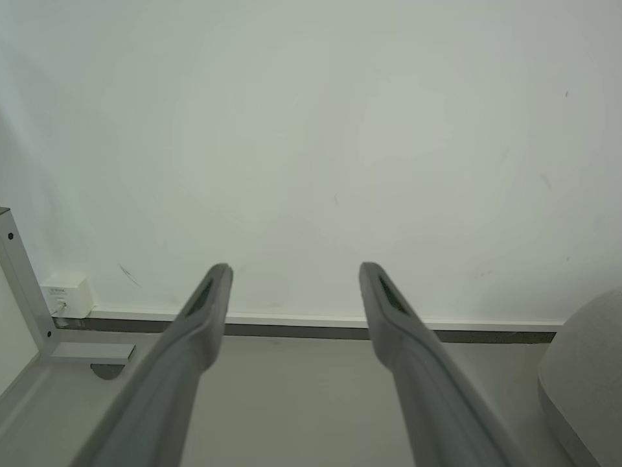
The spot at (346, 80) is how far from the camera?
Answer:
556 millimetres.
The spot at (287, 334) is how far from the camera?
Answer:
776 millimetres.
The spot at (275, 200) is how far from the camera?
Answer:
638 millimetres.
